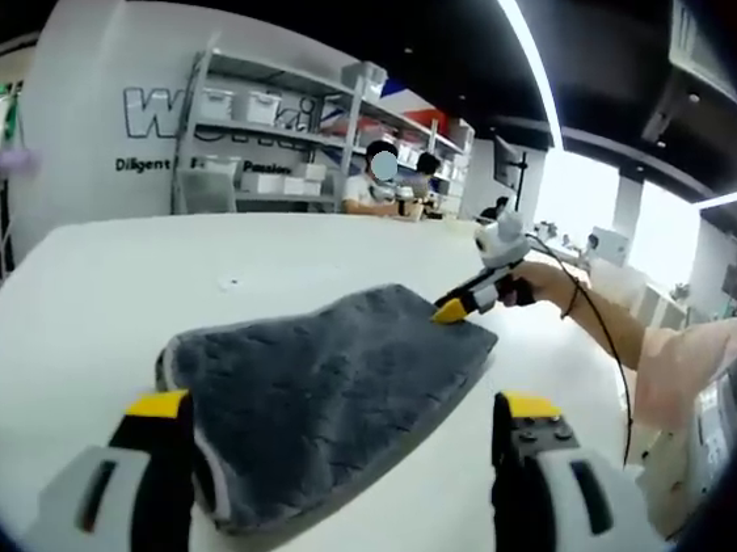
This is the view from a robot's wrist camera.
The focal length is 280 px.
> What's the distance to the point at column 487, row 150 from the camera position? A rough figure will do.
Close to 522 centimetres.
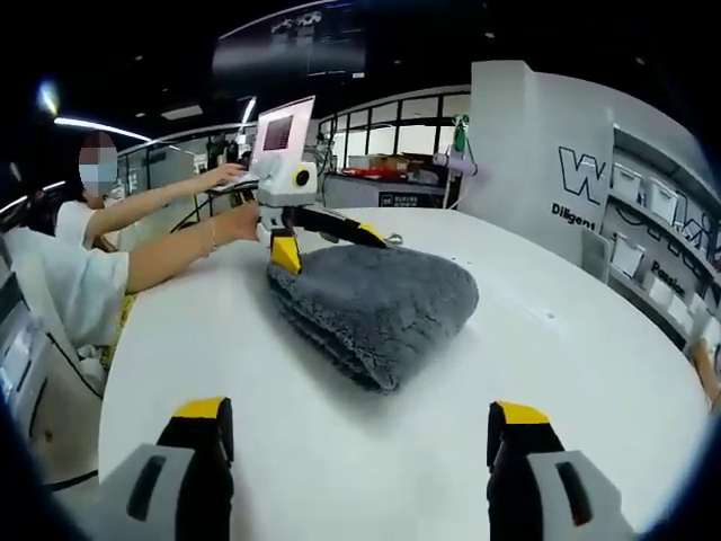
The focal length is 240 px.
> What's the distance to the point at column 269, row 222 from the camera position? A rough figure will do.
Close to 27 centimetres.
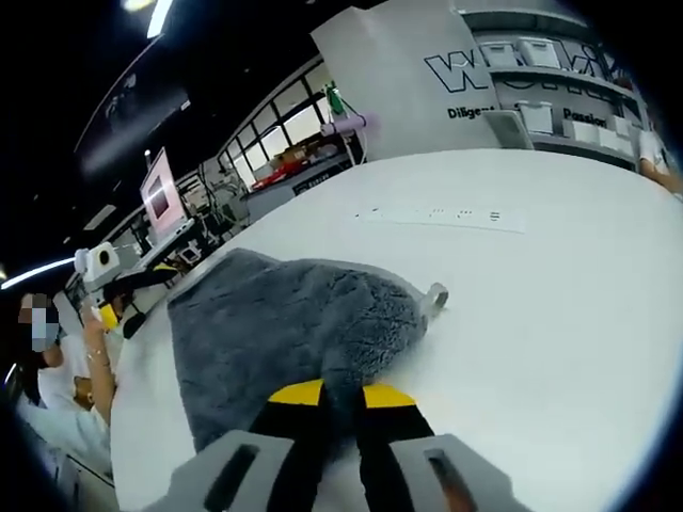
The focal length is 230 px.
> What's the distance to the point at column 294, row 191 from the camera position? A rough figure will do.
Close to 201 centimetres.
